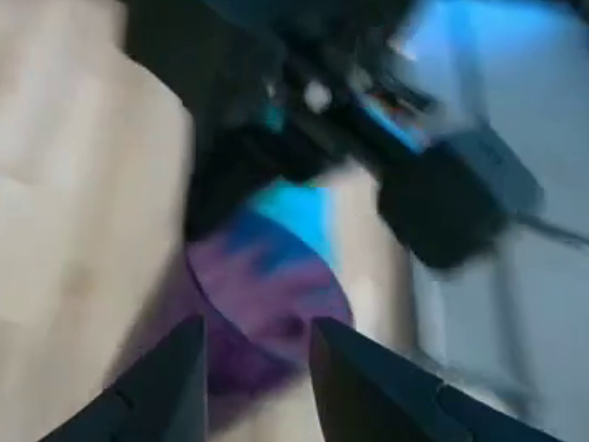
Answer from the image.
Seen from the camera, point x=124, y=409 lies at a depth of 6 centimeters.
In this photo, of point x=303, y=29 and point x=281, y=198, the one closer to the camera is point x=303, y=29.
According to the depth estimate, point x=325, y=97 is 20 centimeters from the camera.
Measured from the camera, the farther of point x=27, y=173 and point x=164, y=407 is point x=27, y=173.
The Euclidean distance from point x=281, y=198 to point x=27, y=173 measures 26 centimeters.
